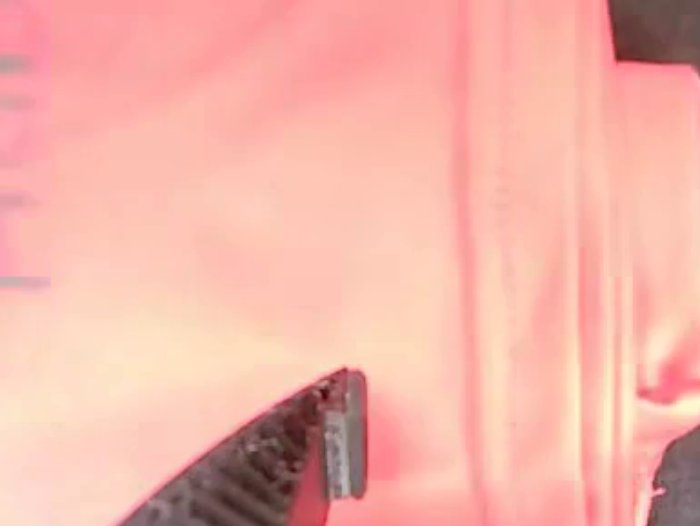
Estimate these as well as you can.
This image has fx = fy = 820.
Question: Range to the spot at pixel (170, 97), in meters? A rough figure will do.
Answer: About 0.14 m.

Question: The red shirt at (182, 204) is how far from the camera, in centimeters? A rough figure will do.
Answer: About 15 cm.

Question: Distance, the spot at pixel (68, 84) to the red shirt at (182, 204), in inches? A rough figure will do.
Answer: About 1 in.

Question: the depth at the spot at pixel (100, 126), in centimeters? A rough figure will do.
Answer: About 15 cm.

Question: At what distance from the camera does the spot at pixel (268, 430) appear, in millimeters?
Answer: About 110 mm.

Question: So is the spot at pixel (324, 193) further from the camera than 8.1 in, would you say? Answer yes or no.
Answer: No.

